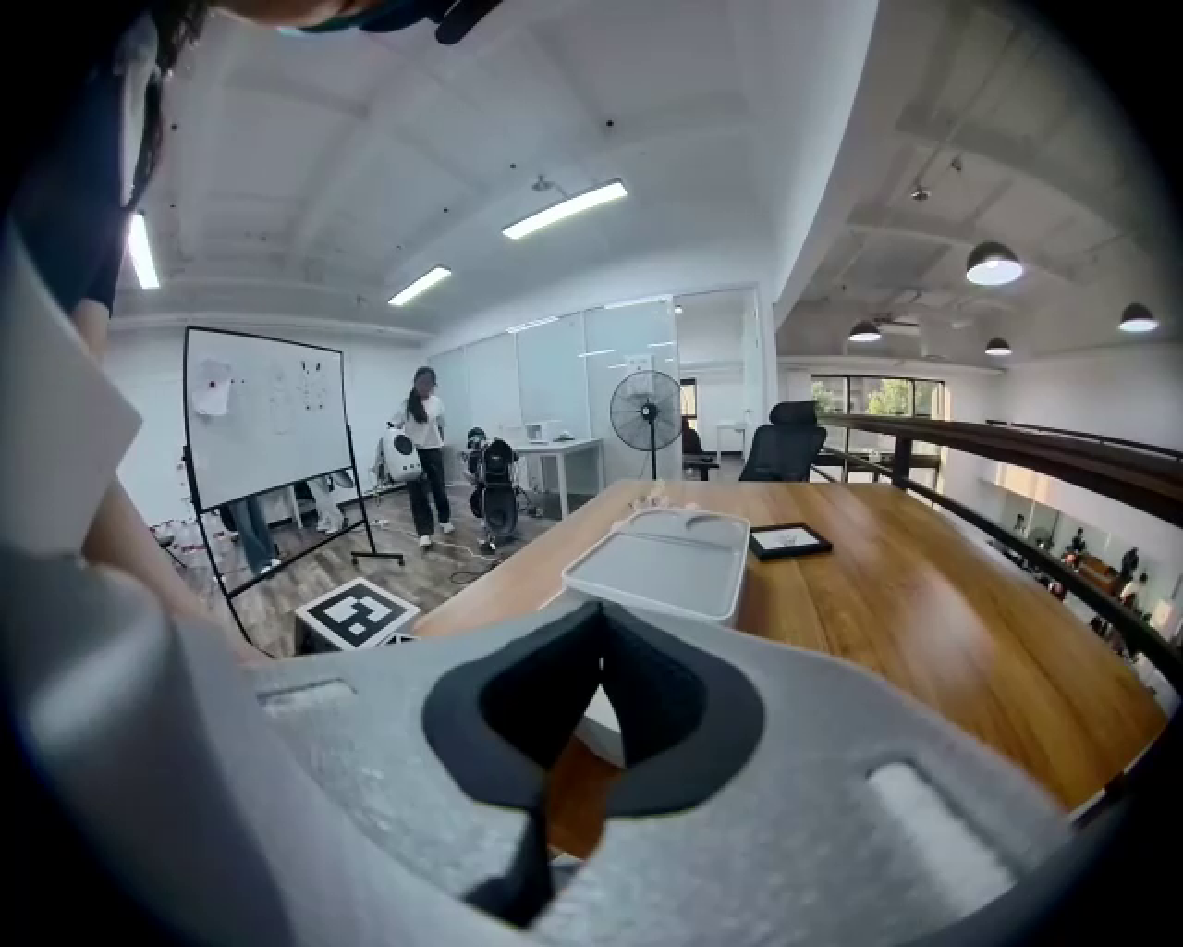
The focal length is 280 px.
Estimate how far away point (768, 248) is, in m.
2.087
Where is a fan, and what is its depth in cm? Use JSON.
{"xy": [642, 409], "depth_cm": 274.2}
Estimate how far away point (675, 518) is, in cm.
45.3
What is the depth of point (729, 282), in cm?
235.3
